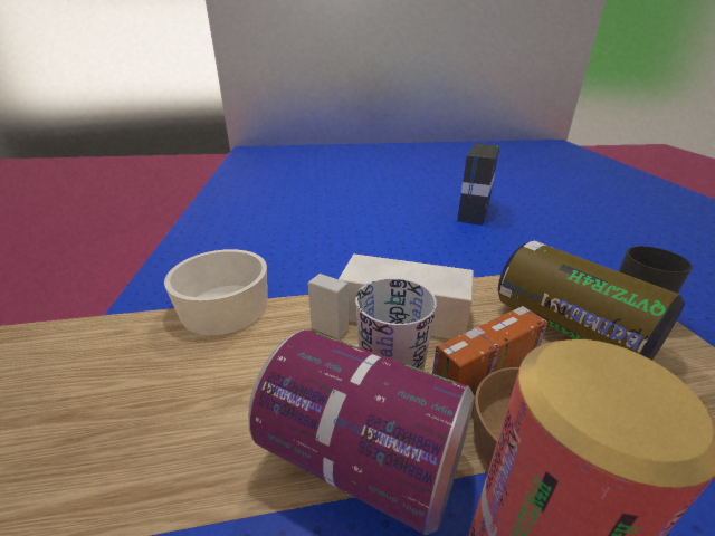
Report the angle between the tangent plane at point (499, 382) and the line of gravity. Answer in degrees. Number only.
5
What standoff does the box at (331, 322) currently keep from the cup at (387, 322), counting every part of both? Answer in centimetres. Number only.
3.3
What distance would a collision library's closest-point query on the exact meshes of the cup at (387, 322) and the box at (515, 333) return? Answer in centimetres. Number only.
0.5
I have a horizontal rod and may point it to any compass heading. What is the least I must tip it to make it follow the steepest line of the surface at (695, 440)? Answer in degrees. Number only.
0
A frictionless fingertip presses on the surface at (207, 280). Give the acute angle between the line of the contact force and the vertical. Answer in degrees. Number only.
84
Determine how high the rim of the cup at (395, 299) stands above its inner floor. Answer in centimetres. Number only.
6.8
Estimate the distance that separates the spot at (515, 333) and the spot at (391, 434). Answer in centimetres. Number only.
13.9
